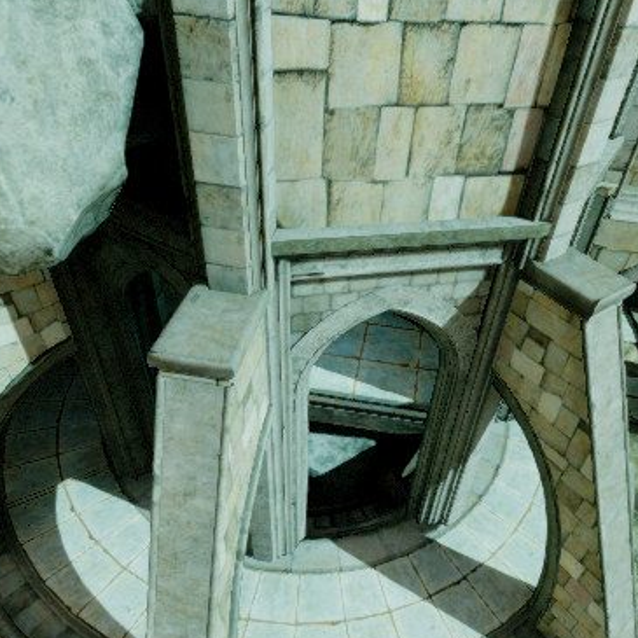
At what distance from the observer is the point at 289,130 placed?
590 cm

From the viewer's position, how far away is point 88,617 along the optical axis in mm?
9916

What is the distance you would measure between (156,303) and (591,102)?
1092cm

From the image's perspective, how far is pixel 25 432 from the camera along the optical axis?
13188 millimetres

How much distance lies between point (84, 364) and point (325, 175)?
20.6ft

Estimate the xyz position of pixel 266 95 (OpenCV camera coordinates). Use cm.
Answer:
(-46, -207, 544)

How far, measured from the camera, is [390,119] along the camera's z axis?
19.7ft

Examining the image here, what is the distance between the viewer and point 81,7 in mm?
4425

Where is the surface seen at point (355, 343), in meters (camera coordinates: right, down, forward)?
(1.12, 0.74, 15.96)

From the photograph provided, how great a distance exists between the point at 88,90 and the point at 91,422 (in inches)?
406

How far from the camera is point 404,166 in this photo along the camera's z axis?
6.38 meters

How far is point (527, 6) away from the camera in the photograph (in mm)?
5559

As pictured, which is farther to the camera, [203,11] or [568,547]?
[568,547]

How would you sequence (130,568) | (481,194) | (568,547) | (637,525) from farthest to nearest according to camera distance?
1. (637,525)
2. (130,568)
3. (568,547)
4. (481,194)

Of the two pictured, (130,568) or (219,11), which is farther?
(130,568)

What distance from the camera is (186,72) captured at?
16.6 ft

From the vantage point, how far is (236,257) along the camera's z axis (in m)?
6.14

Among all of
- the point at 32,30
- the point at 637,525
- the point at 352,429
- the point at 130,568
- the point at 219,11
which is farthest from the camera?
the point at 352,429

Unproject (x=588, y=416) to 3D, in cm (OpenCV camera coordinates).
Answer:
(364, 133, 717)

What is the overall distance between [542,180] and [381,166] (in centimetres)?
196

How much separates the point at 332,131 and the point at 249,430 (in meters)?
3.57

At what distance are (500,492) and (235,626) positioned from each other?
278 inches

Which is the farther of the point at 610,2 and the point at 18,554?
the point at 18,554
